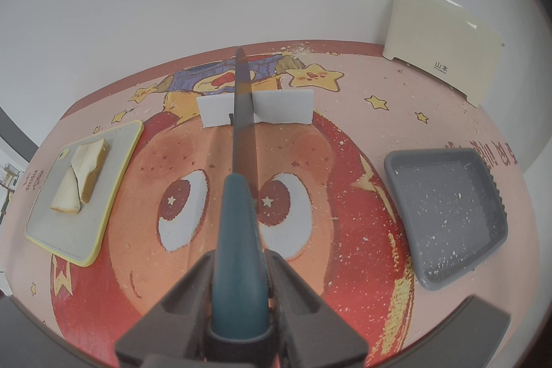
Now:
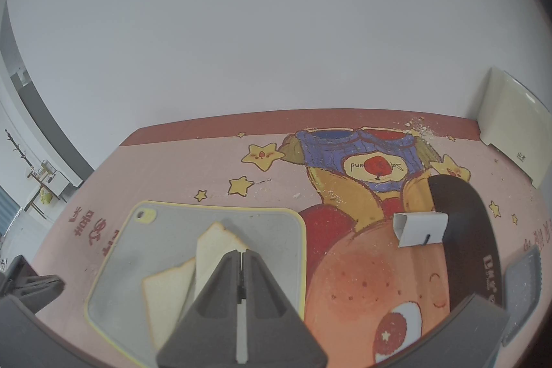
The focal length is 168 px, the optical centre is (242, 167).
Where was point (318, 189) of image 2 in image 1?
[165, 104]
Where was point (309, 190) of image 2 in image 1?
[159, 106]
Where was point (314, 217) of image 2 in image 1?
[152, 121]
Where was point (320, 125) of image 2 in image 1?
[196, 63]
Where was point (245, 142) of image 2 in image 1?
[137, 88]
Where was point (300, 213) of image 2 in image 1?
[144, 121]
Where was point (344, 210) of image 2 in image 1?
[176, 112]
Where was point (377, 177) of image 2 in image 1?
[217, 87]
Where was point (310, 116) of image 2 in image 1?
[193, 59]
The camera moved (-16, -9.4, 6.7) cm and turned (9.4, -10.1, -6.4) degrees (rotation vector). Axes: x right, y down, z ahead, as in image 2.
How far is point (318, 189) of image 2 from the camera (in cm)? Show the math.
Match in image 1: (165, 104)
Lens distortion: too large to triangulate
Estimated depth ≈ 19.8 cm
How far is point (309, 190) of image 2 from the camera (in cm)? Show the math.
Match in image 1: (159, 106)
Lens distortion: too large to triangulate
Estimated depth ≈ 20.1 cm
